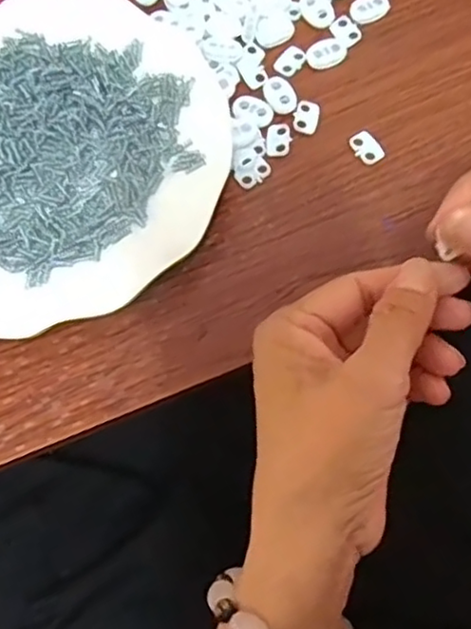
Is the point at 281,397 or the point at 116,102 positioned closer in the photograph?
the point at 281,397

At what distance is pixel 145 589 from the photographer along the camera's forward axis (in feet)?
1.394

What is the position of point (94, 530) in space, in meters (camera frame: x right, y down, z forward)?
(-0.092, 0.141, 0.433)

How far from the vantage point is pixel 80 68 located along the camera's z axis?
34.4 cm

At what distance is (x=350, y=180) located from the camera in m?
0.336

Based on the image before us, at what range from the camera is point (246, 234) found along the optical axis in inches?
13.09

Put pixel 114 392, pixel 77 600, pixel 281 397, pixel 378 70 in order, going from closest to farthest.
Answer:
1. pixel 281 397
2. pixel 114 392
3. pixel 378 70
4. pixel 77 600

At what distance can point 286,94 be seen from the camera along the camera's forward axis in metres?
0.346

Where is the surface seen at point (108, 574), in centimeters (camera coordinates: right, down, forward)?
(-8.0, 16.5, 42.2)

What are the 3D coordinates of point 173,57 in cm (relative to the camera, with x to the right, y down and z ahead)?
(-3.3, -13.7, 34.2)

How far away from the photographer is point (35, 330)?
29.8 centimetres

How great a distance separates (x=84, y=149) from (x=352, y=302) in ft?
0.551

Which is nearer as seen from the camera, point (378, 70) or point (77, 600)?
point (378, 70)

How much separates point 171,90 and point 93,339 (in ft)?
0.446

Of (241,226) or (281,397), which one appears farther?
(241,226)

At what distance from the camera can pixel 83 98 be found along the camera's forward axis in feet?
1.119

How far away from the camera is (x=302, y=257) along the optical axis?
327mm

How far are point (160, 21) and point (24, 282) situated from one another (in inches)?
6.63

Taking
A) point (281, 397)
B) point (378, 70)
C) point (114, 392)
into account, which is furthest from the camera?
point (378, 70)

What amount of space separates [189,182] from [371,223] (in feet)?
0.312

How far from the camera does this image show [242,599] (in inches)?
9.11

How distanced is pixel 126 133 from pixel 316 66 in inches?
4.38
